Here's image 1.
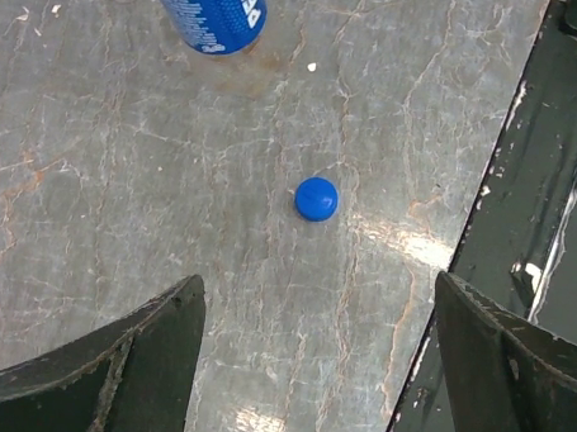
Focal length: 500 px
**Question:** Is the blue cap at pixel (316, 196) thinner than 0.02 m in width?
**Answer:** no

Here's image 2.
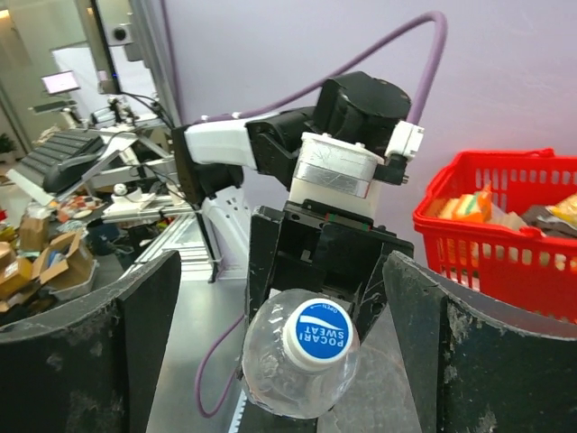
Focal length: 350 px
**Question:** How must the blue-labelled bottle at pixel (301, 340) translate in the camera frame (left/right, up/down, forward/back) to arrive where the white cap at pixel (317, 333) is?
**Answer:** 0.007 m to the right, then 0.003 m up, then 0.002 m forward

